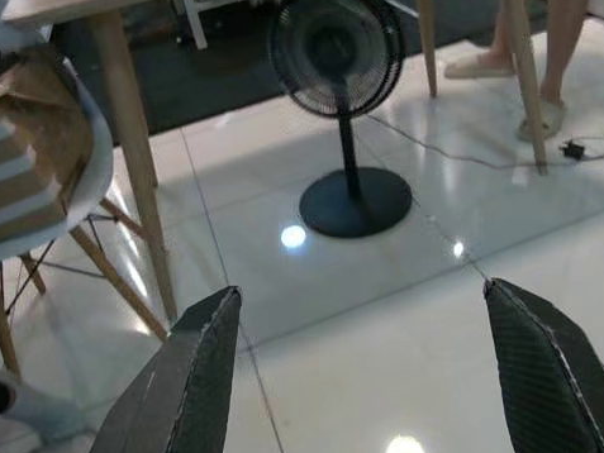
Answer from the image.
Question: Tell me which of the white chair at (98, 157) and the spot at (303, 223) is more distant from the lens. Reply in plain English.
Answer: In this photo, of the white chair at (98, 157) and the spot at (303, 223), the more distant one is the spot at (303, 223).

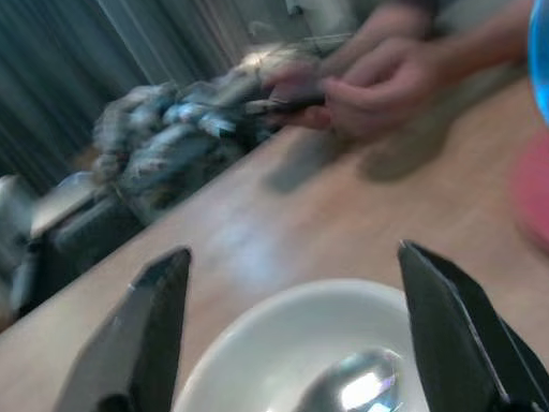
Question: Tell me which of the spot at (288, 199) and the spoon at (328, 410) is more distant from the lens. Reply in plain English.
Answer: In this photo, of the spot at (288, 199) and the spoon at (328, 410), the more distant one is the spot at (288, 199).

